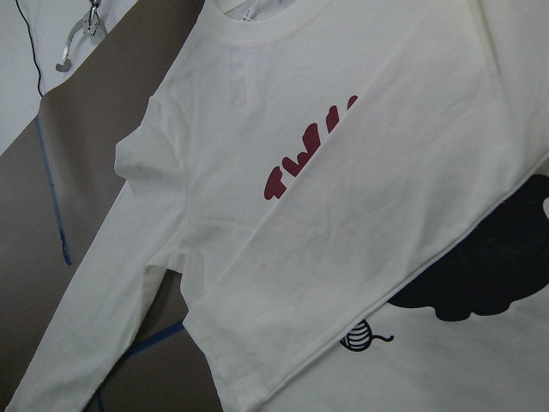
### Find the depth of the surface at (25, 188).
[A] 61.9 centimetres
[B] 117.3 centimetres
[A]

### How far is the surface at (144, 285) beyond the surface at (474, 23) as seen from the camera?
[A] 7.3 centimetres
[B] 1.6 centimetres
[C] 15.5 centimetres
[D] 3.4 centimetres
[C]

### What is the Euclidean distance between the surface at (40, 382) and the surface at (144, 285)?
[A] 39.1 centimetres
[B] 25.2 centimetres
[B]

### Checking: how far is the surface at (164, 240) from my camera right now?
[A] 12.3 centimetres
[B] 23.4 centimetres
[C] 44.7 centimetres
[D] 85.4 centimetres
[C]

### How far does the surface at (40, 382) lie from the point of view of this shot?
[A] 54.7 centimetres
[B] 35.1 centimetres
[A]

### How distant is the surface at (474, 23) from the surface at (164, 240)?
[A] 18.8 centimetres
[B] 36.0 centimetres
[B]

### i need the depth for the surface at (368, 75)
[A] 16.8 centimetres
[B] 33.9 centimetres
[B]

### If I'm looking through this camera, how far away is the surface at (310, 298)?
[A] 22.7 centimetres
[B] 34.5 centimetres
[B]

